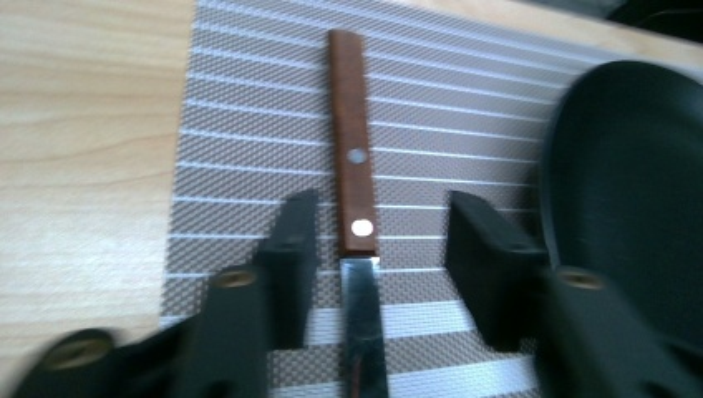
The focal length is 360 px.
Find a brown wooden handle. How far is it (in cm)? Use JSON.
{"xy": [352, 150], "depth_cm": 13.8}
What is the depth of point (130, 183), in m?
0.120
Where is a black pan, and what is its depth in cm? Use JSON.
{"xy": [630, 189], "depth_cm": 18.3}
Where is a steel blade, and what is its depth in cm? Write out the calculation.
Position in the image: (363, 324)
Edge pixels: (344, 328), (381, 326)
Span in pixels = √((381 − 344)² + (328 − 326)²) = 37 px
True span ≈ 1.2 cm
Distance from the camera = focal length × true span ÷ span in pixels = 360 × 1.2 ÷ 37 = 11.7 cm
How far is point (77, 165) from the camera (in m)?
0.117
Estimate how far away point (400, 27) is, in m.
0.186
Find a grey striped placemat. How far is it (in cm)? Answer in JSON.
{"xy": [249, 123], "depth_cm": 14.0}
